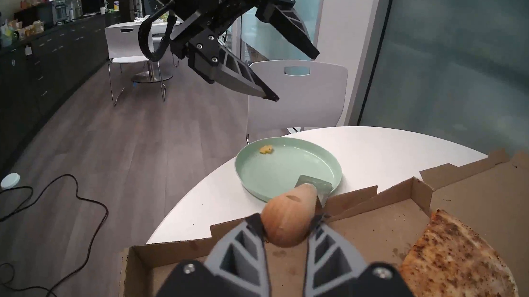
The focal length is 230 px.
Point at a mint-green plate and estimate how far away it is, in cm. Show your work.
Position in the image: (280, 169)
Endpoints: (236, 172), (340, 165)
Size in pixels = √((340 − 236)² + (172 − 165)²) = 104 px
True size ≈ 18.4 cm
Depth = focal length × true size ÷ size in pixels = 230 × 18.4 ÷ 104 = 40.7 cm
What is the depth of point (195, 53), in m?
0.201
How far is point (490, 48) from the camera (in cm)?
61.2
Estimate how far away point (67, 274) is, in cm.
85.4
